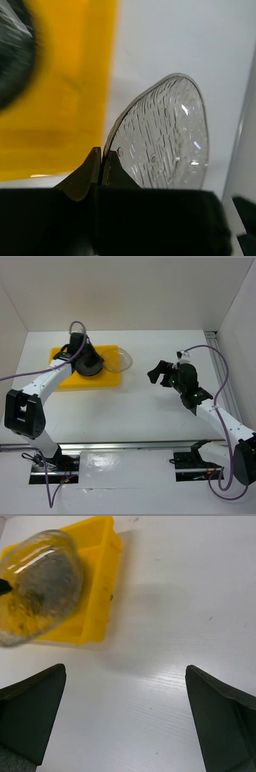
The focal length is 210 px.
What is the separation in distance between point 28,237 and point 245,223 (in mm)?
391

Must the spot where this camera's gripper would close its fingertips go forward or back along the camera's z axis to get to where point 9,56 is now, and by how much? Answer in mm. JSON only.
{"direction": "forward", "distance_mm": 50}

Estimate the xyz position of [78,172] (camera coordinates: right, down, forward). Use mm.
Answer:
(-23, 21, 96)

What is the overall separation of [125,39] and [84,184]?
30.4cm

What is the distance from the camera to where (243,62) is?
1.998 ft

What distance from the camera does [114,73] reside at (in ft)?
1.10

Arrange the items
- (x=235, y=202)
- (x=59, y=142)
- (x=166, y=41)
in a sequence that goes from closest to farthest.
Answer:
1. (x=59, y=142)
2. (x=235, y=202)
3. (x=166, y=41)

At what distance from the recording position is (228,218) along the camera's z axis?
740 millimetres

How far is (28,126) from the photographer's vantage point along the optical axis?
10.33 inches

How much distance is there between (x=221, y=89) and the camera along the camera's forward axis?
1.833 feet

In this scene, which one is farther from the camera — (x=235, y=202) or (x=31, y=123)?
(x=235, y=202)

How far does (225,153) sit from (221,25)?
0.36 m

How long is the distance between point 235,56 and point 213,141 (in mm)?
233

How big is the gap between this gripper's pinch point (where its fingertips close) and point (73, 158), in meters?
0.13

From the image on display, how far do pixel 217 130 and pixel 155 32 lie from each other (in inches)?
13.28

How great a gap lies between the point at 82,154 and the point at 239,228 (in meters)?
0.69

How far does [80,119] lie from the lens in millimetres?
273

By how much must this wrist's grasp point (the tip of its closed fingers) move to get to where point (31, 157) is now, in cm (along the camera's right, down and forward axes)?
(-10.0, 1.8, 9.7)

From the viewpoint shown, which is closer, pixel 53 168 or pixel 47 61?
pixel 53 168

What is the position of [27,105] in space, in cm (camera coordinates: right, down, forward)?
(-12.7, -2.9, 25.6)

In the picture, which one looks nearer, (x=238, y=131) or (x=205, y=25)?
(x=205, y=25)

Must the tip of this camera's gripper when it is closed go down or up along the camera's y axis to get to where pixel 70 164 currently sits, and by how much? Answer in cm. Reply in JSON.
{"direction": "down", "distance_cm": 2.6}

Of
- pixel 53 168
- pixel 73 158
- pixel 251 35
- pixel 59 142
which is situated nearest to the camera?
pixel 53 168

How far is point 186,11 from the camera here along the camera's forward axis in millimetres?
416

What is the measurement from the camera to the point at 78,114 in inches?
10.88

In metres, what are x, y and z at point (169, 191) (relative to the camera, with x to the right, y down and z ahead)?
(0.007, 0.010, 0.034)

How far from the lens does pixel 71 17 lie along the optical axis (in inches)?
10.68
